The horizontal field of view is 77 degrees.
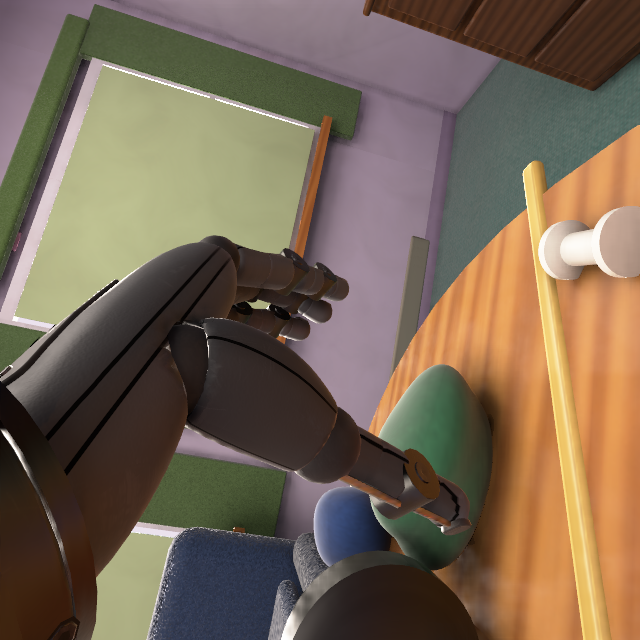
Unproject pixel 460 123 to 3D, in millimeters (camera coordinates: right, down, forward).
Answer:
(884, -1236, 2541)

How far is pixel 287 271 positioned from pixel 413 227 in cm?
242.9

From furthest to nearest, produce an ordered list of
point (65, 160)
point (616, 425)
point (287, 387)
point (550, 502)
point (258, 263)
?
point (65, 160), point (550, 502), point (616, 425), point (258, 263), point (287, 387)

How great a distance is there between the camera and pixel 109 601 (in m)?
1.761

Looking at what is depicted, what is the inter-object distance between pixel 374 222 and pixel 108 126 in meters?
1.514

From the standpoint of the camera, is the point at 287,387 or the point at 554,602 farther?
the point at 554,602

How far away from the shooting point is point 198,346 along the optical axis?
7.9 cm

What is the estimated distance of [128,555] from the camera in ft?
5.916

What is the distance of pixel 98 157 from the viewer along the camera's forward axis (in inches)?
81.19

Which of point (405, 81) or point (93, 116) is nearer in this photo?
point (93, 116)

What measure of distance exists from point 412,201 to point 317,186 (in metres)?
0.627

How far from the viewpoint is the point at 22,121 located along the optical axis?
2095 mm

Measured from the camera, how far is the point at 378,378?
7.367 ft

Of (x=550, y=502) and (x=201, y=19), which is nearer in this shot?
(x=550, y=502)

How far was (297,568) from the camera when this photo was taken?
1454 millimetres

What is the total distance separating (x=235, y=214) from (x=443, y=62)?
145.7 cm

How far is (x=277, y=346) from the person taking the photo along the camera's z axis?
0.087 meters

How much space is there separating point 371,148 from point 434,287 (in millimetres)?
936

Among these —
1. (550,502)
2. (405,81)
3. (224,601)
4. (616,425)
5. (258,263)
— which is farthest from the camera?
(405,81)

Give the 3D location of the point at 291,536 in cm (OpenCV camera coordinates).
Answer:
(-14.3, 108.5, 202.4)

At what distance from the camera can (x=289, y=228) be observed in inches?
86.67

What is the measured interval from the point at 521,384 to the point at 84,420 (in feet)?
1.135

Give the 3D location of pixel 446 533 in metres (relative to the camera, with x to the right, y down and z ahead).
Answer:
(0.036, 0.061, 0.115)
